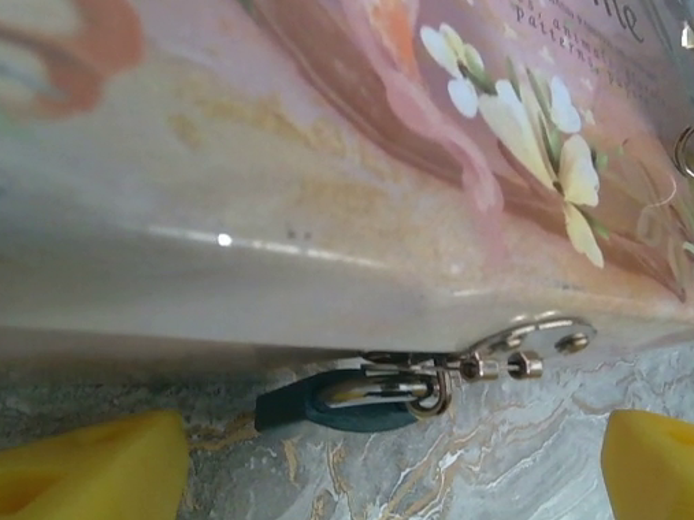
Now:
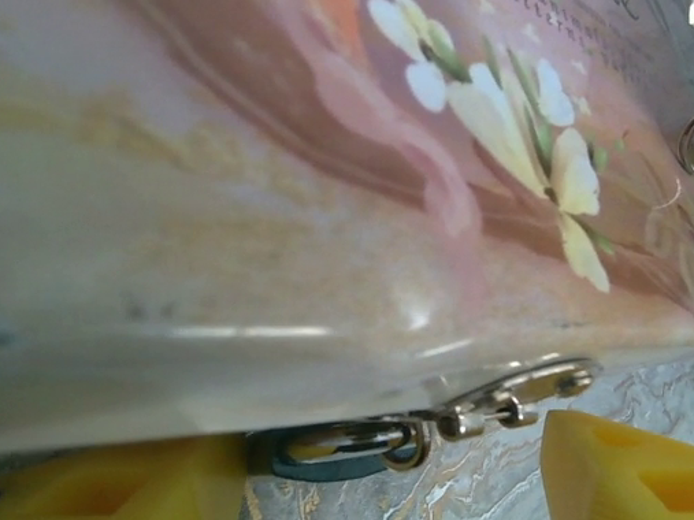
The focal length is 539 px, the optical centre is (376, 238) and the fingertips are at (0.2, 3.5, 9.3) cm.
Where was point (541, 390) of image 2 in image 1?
[547, 349]
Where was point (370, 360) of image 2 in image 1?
[424, 291]
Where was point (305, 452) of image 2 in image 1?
[338, 397]
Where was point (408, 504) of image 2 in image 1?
[423, 466]
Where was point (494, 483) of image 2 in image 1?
[501, 456]
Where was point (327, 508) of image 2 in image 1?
[352, 461]
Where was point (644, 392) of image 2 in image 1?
[645, 388]
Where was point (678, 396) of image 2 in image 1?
[678, 395]
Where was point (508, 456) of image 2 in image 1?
[514, 434]
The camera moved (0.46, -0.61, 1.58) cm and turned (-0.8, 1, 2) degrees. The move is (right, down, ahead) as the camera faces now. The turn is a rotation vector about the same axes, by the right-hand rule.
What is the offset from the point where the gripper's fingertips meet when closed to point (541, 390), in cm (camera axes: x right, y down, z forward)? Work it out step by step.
Same point in image 1: (547, 349)
Lens distortion: small
With the camera's turn undone = (547, 349) rotated by (0.8, -1, -2) degrees = (540, 335)
Disparity in y = 335 − 390 = -55 px
Pixels from centre = 335 − 238 = 97 px
Depth = (focal length × move down − pixels from centre × move ahead) / disparity = (539 × (-0.61) − 97 × 1.58) / (-55) = (-328.79 − 153.26) / (-55) = -482.05 / (-55) = 8.8 cm
Right of the camera = (x − centre x) × depth / focal length = (541 − 376) × 8.8 / 539 = 2.7 cm
Down from the camera = (y − centre y) × depth / focal length = (390 − 238) × 8.8 / 539 = 2.5 cm
Offset = (right, down, depth) − fingertips = (2.7, 2.5, 8.8) − (0.2, 3.5, 9.3) = (2.5, -1.0, -0.5) cm
If I closed now, would that point be between the fingertips? maybe
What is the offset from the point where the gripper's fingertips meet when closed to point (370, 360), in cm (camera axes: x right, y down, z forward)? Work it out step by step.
Same point in image 1: (424, 291)
Lens distortion: small
With the camera's turn undone = (424, 291) rotated by (0.8, -1, -2) degrees = (416, 282)
Disparity in y = 282 − 360 = -78 px
Pixels from centre = 282 − 238 = 44 px
Depth = (focal length × move down − pixels from centre × move ahead) / disparity = (539 × (-0.61) − 44 × 1.58) / (-78) = (-328.79 − 69.52) / (-78) = -398.31 / (-78) = 5.1 cm
Right of the camera = (x − centre x) × depth / focal length = (370 − 376) × 5.1 / 539 = -0.1 cm
Down from the camera = (y − centre y) × depth / focal length = (360 − 238) × 5.1 / 539 = 1.2 cm
Offset = (right, down, depth) − fingertips = (-0.1, 1.2, 5.1) − (0.2, 3.5, 9.3) = (-0.3, -2.3, -4.2) cm
If I closed now, would that point be between the fingertips? no
